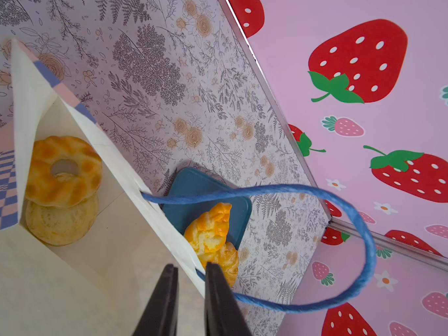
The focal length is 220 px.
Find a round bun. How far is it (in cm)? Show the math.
Position in the image: (48, 191)
Edges: (59, 208), (72, 136)
Apparent size = sqrt((72 - 59)^2 + (208 - 136)^2) = 73 px
Real size: about 9.6 cm
Distance = focal length * real size / apparent size = 220 * 9.6 / 73 = 28.9 cm
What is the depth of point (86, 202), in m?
0.32
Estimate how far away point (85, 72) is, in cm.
34.7
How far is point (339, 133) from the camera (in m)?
0.57
